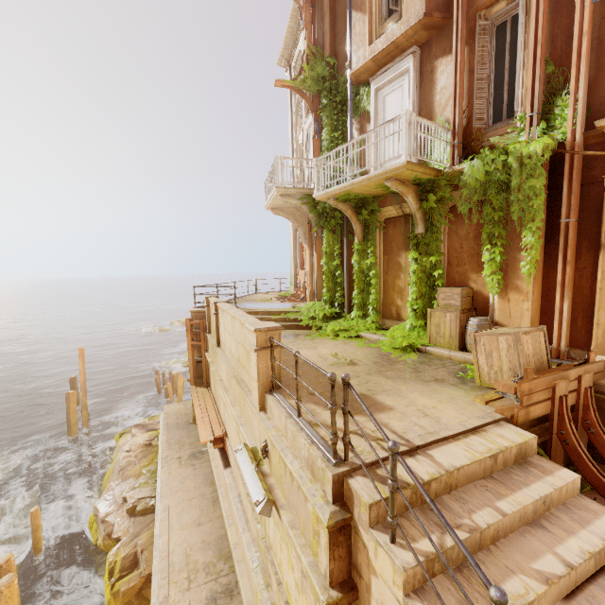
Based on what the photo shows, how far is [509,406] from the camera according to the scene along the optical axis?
458cm

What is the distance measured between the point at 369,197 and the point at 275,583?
9.39 meters

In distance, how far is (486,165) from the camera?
670 cm

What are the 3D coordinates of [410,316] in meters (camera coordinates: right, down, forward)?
(3.11, 0.39, 8.68)

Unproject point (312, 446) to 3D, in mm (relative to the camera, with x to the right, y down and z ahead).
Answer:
(124, 1802, 3781)

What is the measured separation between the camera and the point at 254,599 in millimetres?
5883

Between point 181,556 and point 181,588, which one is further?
point 181,556

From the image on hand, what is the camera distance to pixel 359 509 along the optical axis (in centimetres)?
307

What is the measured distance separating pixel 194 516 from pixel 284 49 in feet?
67.0

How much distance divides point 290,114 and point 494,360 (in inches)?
638

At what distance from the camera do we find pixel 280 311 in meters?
12.1

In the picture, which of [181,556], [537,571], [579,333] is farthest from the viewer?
[181,556]

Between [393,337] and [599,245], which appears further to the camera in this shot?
[393,337]

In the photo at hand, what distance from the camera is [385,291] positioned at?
10125 millimetres

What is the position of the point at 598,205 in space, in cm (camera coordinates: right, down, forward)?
(558, -182, 570)

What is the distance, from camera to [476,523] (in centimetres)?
296

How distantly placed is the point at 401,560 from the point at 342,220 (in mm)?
10043

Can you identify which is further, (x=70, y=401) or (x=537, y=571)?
(x=70, y=401)

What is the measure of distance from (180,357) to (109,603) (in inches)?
1081

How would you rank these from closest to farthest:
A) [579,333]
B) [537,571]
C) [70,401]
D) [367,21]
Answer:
[537,571] → [579,333] → [367,21] → [70,401]

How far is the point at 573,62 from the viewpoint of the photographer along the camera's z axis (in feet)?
18.4

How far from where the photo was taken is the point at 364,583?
122 inches

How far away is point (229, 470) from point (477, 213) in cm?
919
